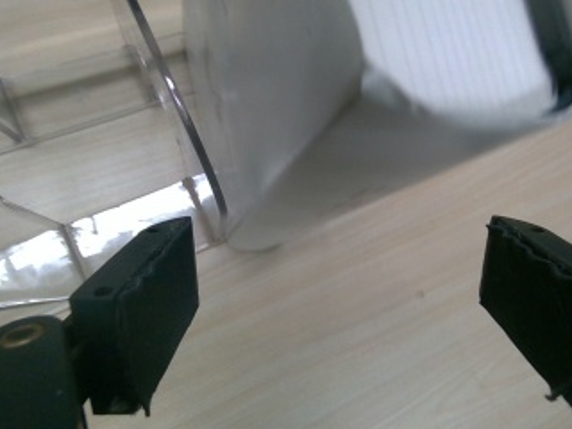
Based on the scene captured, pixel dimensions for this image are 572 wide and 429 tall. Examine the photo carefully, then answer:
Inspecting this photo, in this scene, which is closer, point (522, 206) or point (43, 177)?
point (43, 177)

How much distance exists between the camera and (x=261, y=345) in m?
0.247

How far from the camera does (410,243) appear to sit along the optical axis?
0.915 ft

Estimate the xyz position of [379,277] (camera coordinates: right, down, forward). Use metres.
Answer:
(0.066, 0.045, 0.270)

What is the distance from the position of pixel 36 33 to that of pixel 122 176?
0.102 m

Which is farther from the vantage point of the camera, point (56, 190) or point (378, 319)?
point (378, 319)

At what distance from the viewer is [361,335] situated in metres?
0.262

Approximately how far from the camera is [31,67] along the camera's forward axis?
23.9 cm

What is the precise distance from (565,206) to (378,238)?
176 mm

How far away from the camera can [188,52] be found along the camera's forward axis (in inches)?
10.17

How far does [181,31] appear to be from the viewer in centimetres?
26.2

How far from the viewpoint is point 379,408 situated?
25.8cm

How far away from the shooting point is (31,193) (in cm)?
22.9

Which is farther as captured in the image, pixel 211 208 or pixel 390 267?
pixel 390 267

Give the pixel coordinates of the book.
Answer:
(281, 108)

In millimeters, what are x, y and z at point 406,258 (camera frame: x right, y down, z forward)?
(87, 32, 277)

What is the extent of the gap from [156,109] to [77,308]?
212 millimetres

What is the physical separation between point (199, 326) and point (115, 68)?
171 millimetres
